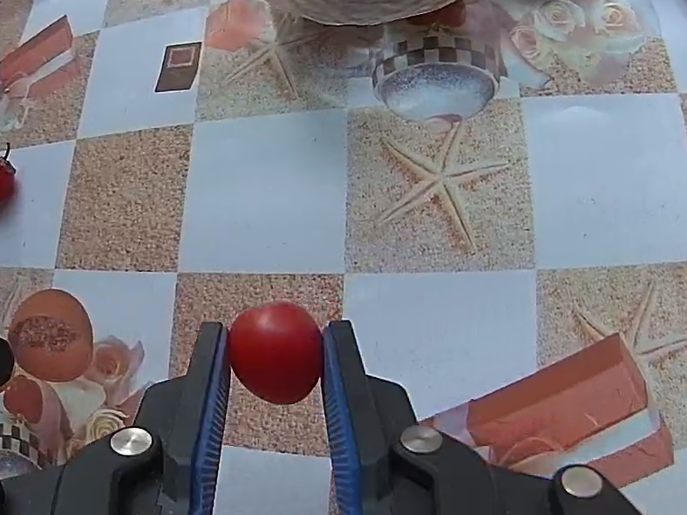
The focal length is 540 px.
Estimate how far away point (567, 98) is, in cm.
17.4
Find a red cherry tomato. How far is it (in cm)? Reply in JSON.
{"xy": [273, 342], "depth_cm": 10.7}
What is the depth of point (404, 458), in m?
0.071
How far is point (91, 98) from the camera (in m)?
0.253
